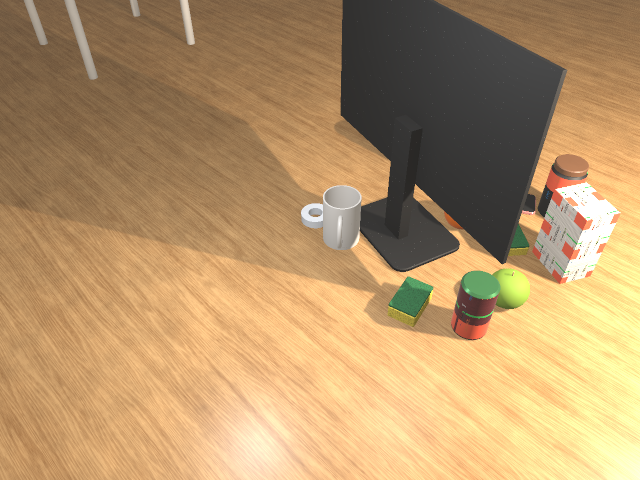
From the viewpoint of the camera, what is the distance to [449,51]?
867 millimetres

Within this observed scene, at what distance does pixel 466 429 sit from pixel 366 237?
46.5 cm

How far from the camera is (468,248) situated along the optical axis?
1168 mm

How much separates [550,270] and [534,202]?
0.220 metres

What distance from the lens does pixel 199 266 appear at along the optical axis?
3.724 feet

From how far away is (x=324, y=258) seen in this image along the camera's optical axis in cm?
114.9

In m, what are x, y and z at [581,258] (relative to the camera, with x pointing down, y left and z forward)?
(0.036, -0.507, 1.051)

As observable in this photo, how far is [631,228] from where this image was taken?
3.971 ft

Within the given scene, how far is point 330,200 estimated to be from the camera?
1.161 meters

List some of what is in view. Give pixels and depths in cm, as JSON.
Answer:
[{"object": "box", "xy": [574, 232], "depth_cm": 101.4}]

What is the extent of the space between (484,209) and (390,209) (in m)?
0.276

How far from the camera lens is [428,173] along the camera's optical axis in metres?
1.034

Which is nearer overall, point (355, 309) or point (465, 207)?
point (465, 207)

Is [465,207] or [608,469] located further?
[465,207]

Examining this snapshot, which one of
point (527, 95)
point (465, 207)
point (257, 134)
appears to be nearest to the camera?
point (527, 95)

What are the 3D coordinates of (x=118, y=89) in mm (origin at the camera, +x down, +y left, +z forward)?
(-474, 635, 1708)

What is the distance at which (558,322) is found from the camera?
3.344 feet

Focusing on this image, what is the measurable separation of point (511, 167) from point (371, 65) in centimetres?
40.6
